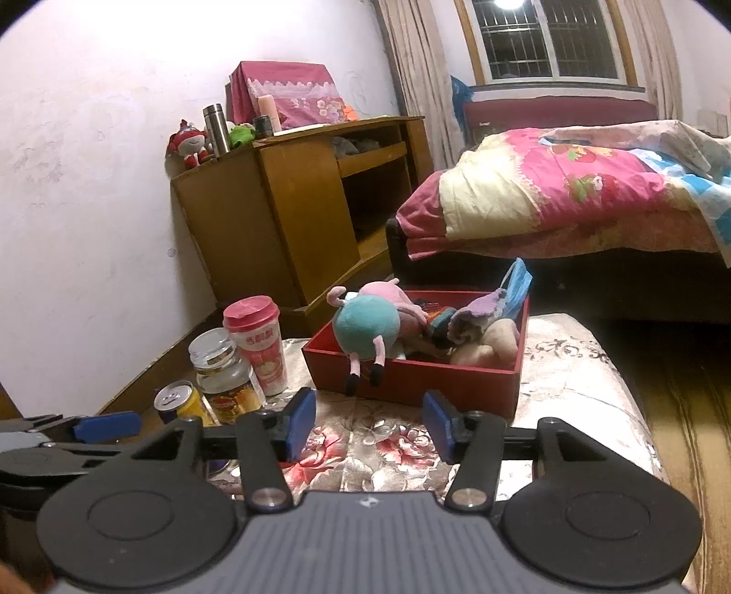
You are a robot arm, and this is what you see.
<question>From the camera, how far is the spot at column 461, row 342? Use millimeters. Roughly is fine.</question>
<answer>404</answer>
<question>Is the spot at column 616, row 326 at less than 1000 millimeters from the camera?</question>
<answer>yes</answer>
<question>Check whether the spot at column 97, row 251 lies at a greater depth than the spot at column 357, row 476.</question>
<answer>yes</answer>
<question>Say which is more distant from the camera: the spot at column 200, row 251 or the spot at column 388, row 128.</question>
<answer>spot at column 388, row 128</answer>
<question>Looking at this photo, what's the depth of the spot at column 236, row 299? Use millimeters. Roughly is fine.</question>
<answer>1168</answer>
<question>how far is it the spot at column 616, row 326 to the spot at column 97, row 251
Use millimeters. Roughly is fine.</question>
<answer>1382</answer>
